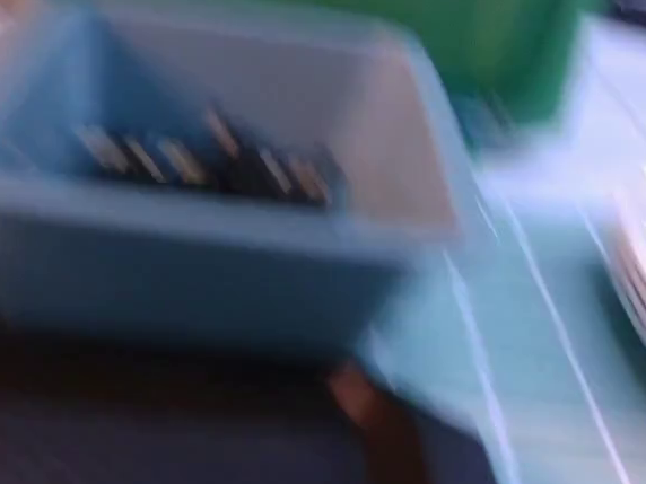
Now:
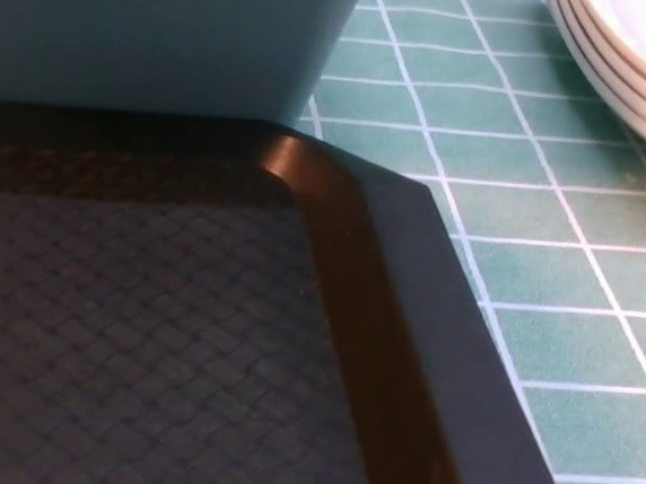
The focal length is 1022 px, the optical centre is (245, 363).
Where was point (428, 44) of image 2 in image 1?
[491, 296]
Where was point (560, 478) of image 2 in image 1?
out of view
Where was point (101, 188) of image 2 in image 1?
[184, 414]
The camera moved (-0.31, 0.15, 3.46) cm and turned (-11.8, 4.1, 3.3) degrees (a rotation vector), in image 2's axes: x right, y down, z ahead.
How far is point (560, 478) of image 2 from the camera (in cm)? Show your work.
Same point in image 1: out of view, so can't triangulate
Depth by eye ≈ 30.3 cm
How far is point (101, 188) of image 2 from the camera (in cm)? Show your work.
Same point in image 1: (184, 414)
Lens distortion: small
Corrected for the turn = (184, 414) rotated by (11.8, -4.1, -3.3) degrees = (106, 207)
Shift in y = 207 - 188 = 19 px
Pixels from centre = 207 - 363 = -156 px
Depth = (focal length × move down - pixels from centre × move ahead) / shift = (1022 × 0.15 - (-156) × 3.46) / 19 = (153.3 - (-539.76)) / 19 = 693.06 / 19 = 36.5 cm
